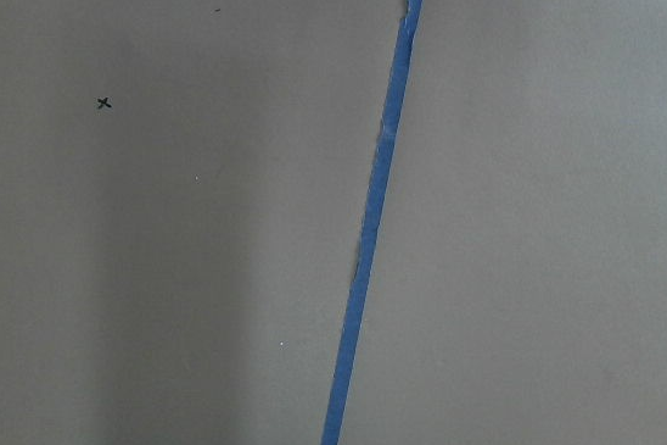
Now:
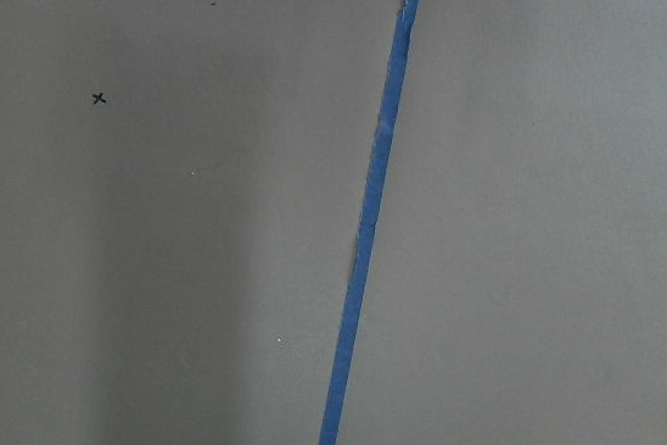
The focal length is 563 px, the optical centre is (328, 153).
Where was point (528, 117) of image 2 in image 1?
[529, 123]
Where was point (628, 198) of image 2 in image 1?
[628, 203]
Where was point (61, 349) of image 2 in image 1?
[64, 352]
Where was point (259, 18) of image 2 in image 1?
[263, 25]
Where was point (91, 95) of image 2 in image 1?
[96, 100]
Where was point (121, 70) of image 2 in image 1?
[126, 75]
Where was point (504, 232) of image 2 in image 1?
[505, 237]
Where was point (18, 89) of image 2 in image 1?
[24, 94]
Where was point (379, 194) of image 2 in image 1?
[381, 199]
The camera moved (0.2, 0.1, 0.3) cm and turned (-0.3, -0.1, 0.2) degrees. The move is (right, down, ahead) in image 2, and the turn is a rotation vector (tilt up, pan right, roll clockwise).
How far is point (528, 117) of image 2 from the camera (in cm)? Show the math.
In image 1: (529, 123)
Lens distortion: small
Corrected for the turn = (529, 123) rotated by (0.3, 0.1, -0.2) degrees = (530, 119)
Shift in x = 530 - 528 = 2 px, too small to triangulate
Depth: about 32.8 cm
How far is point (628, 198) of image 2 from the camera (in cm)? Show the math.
In image 1: (628, 203)
Lens distortion: small
Corrected for the turn = (628, 203) rotated by (0.3, 0.1, -0.2) degrees = (629, 199)
Shift in x = 629 - 628 = 1 px, too small to triangulate
Depth: about 33.4 cm
